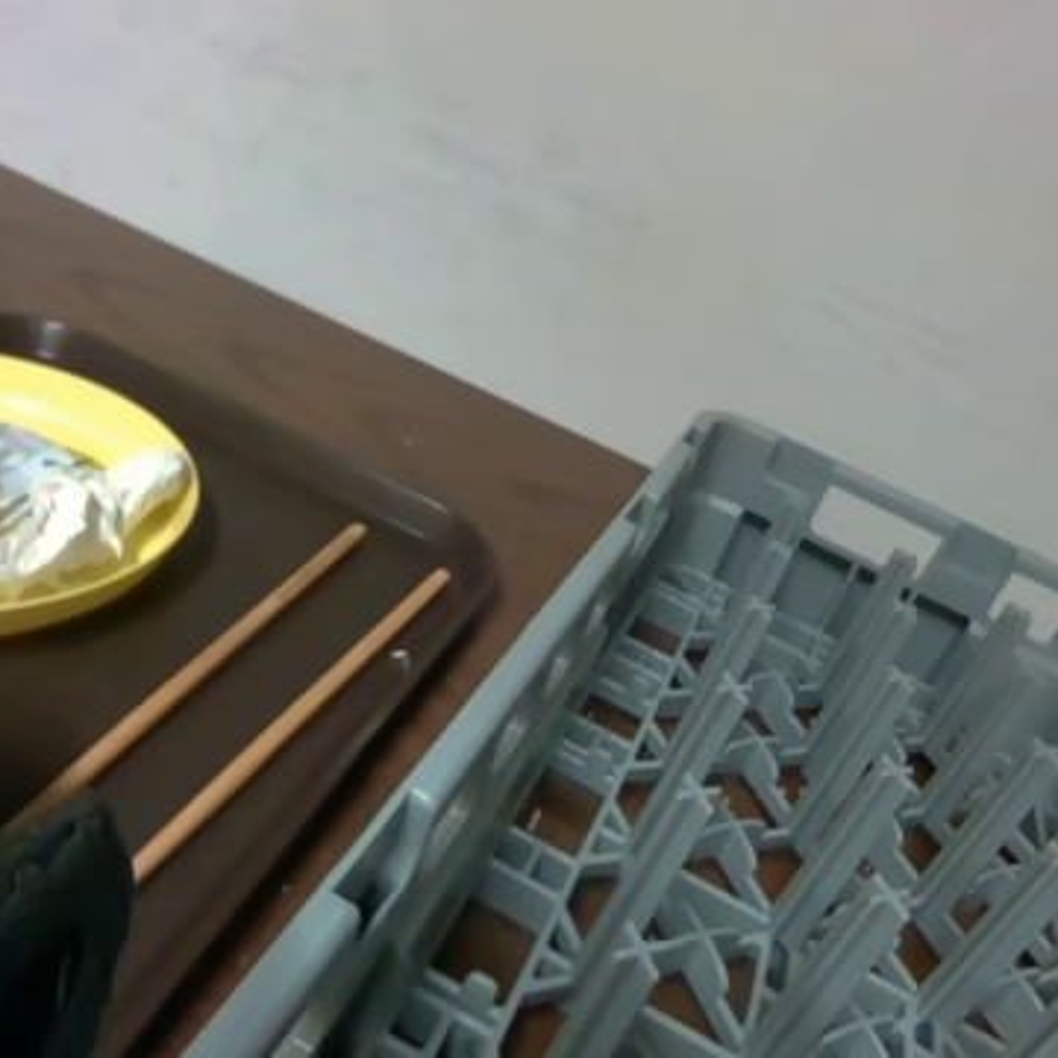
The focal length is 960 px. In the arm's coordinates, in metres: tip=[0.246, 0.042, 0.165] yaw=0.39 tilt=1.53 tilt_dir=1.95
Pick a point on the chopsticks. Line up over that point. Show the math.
Chopsticks: at (289, 724)
Going straight down, the gripper lands: below the image
Error right in the image ≈ -0.053 m
Error up in the image ≈ 0.188 m
Image right, in the arm's axes = (cos(yaw), sin(yaw)) = (cos(0.39), sin(0.39)) = (0.925, 0.380)
Image up, in the arm's axes = (-sin(yaw), cos(yaw)) = (-0.380, 0.925)
Move = error right × image right + error up × image up = -0.053 × (0.925, 0.380) + 0.188 × (-0.380, 0.925) = (-0.120, 0.154) m
Goal = tip + move = (0.246, 0.042) + (-0.120, 0.154) = (0.126, 0.196) m
Length of the move = √((-0.120)² + 0.154²) = 0.195 m
Lined up before the move (within 0.02 m)? 0.195 ≥ 0.02, so no
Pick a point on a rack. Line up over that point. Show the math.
Rack: at (883, 794)
Going straight down, the gripper lands: below the image
Error right in the image ≈ 0.132 m
Error up in the image ≈ 0.160 m
Image right, in the arm's axes = (cos(yaw), sin(yaw)) = (cos(0.39), sin(0.39)) = (0.925, 0.380)
Image up, in the arm's axes = (-sin(yaw), cos(yaw)) = (-0.380, 0.925)
Move = error right × image right + error up × image up = 0.132 × (0.925, 0.380) + 0.160 × (-0.380, 0.925) = (0.061, 0.198) m
Goal = tip + move = (0.246, 0.042) + (0.061, 0.198) = (0.307, 0.240) m
Length of the move = √(0.061² + 0.198²) = 0.207 m
Lined up before the move (within 0.02 m)? 0.207 ≥ 0.02, so no
